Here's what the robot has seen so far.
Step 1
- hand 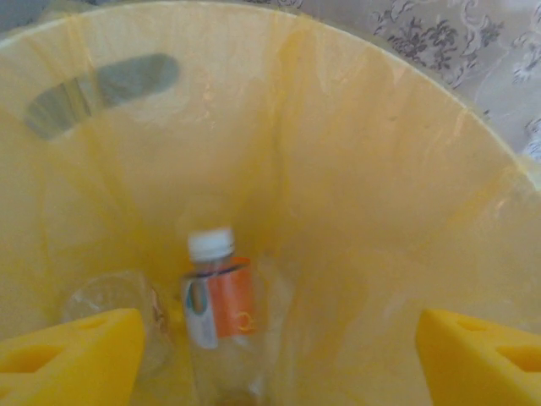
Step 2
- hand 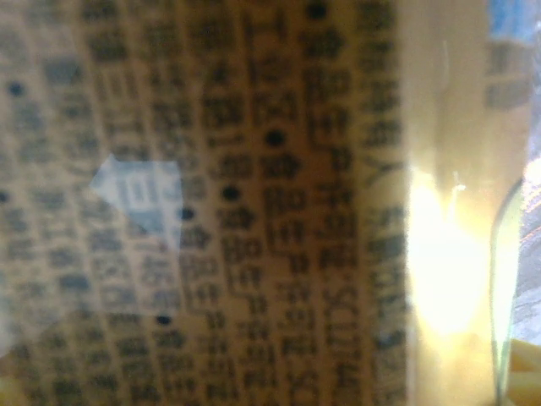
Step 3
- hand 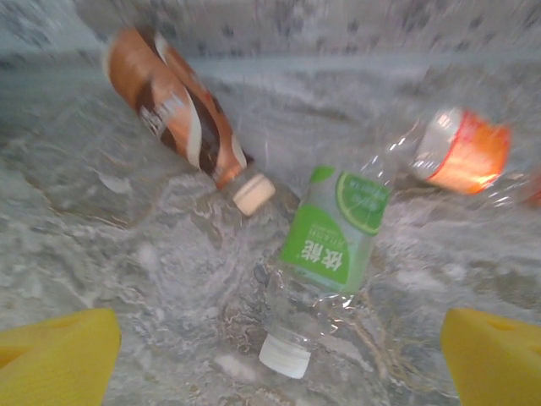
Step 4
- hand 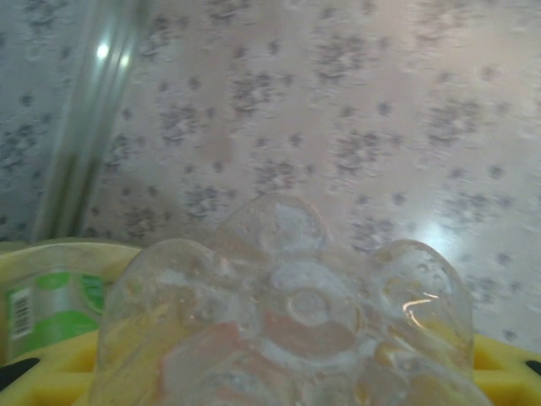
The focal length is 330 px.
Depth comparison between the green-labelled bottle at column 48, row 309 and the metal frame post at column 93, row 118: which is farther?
The metal frame post.
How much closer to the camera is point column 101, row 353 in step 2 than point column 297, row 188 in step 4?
300 mm.
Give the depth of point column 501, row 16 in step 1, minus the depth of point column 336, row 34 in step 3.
-136 mm.
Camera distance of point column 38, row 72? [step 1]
143 mm.
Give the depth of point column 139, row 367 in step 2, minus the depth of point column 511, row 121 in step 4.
-241 mm.
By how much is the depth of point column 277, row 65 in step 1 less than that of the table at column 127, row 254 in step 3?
68 mm.
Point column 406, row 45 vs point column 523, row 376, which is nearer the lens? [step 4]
Point column 523, row 376.
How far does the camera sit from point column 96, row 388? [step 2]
41 mm.
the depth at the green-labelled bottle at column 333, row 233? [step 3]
214 mm.
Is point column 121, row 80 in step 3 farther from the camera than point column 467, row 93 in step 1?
Yes.
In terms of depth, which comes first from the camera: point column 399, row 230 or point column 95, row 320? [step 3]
Point column 95, row 320.
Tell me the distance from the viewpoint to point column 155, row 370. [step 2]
41 mm.
